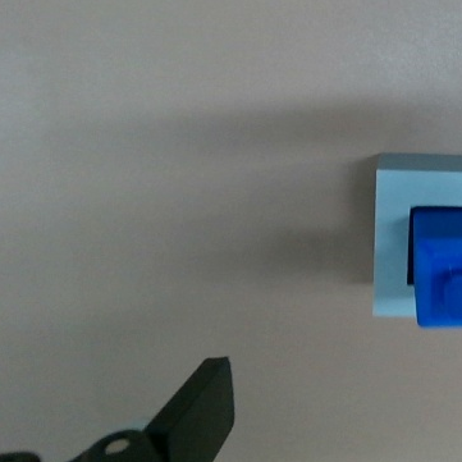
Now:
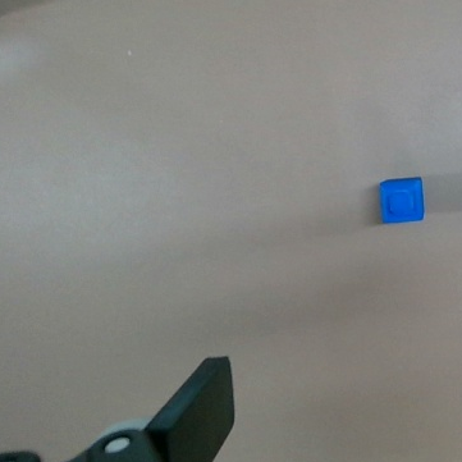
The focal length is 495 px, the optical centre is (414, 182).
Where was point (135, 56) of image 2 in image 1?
out of view
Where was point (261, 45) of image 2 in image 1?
out of view
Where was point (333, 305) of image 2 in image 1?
[25, 378]
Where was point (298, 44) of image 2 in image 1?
out of view
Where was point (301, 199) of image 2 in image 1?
out of view
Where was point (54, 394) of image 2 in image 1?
out of view
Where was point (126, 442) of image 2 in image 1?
on the gripper
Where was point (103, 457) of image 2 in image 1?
on the gripper
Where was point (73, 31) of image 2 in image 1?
out of view
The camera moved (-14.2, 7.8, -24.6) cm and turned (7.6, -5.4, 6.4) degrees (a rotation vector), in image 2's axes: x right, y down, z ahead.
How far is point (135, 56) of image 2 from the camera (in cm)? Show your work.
In image 1: out of view, so can't triangulate
Depth by eye: about 62.2 cm
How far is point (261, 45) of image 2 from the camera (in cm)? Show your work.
In image 1: out of view, so can't triangulate
Depth by eye: about 61.5 cm
